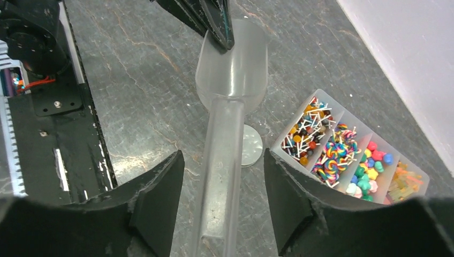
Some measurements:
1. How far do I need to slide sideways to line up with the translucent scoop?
right: 0.007 m
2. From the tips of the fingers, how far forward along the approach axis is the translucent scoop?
0.085 m
